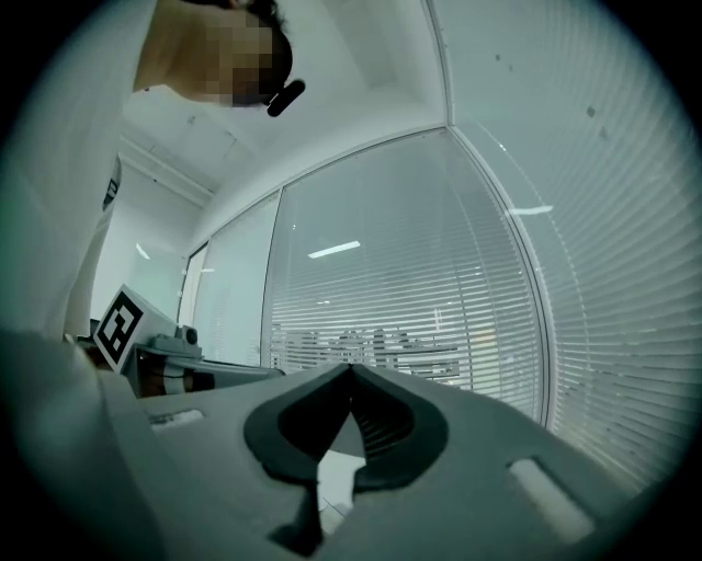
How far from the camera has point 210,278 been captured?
1288 millimetres

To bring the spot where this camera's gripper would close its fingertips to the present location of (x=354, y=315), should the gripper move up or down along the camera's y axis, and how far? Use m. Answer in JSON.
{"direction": "down", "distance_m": 0.076}

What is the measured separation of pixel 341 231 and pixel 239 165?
232.3 cm

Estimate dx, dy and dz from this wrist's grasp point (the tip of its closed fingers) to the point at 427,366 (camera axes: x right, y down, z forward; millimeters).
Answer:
(249, 220, 365)

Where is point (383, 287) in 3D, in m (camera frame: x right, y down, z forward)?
(0.119, 0.023, 0.614)

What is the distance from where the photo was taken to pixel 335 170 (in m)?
0.94

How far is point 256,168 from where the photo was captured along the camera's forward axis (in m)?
1.54

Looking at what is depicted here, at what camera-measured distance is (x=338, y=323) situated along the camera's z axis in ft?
2.12

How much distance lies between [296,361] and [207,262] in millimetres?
1557

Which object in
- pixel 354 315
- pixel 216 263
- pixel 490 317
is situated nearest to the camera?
pixel 490 317

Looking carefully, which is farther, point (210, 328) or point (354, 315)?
point (210, 328)

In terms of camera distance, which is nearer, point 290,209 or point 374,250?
point 374,250

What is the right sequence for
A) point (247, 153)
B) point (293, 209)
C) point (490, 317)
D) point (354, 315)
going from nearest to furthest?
1. point (490, 317)
2. point (354, 315)
3. point (293, 209)
4. point (247, 153)

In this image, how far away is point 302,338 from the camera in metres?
0.70

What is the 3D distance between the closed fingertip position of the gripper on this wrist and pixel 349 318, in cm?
53.4

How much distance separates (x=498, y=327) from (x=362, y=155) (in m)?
1.12

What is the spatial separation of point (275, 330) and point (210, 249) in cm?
149.2

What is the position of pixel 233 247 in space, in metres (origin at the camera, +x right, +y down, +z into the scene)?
(-1.003, -0.292, 1.224)

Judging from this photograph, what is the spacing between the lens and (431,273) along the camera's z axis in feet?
1.81

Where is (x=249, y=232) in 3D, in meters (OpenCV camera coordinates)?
(-0.796, -0.381, 1.157)

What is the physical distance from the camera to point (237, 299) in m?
0.99

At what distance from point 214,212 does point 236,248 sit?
1.22 m

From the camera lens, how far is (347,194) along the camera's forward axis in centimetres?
83.2

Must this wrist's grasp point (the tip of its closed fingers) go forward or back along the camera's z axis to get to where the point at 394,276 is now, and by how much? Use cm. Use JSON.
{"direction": "forward", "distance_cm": 50.1}

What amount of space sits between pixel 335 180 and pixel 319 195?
0.13 metres

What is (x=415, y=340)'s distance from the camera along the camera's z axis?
1.684 ft
